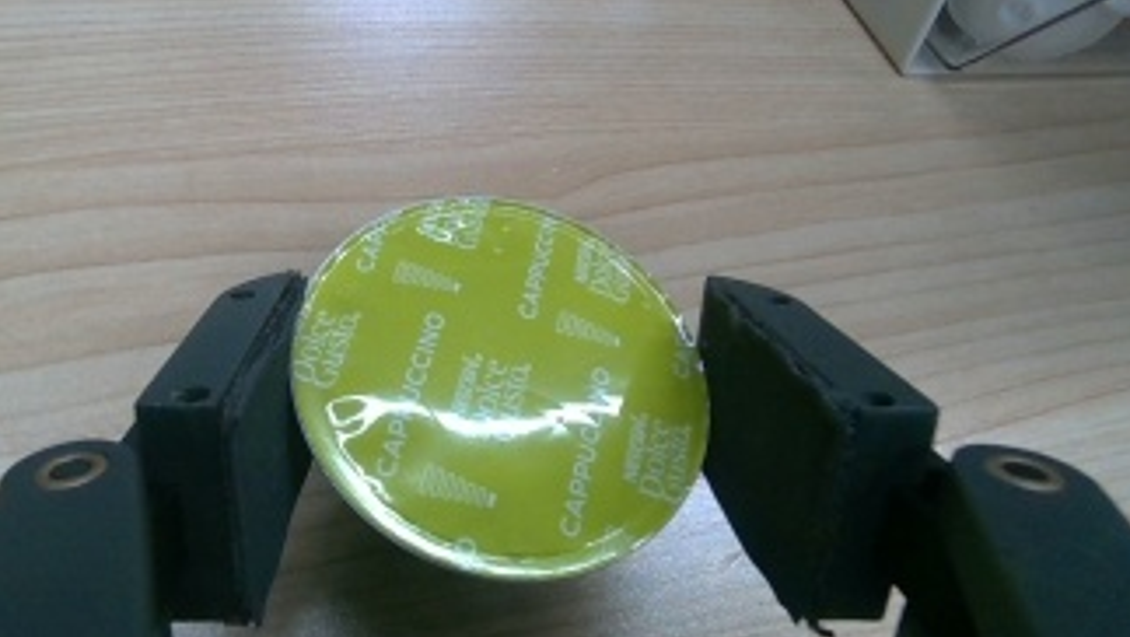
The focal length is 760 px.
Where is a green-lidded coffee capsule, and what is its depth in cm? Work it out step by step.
Location: (498, 383)
Edges: (295, 390), (704, 390)
Span in the image = 704 − 295 = 409 px
Physical span ≈ 4.9 cm
Depth = focal length × physical span / span in the image = 760 × 4.9 / 409 = 9.1 cm
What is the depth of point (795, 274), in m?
0.160
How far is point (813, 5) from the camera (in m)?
0.218
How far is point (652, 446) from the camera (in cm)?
8.8
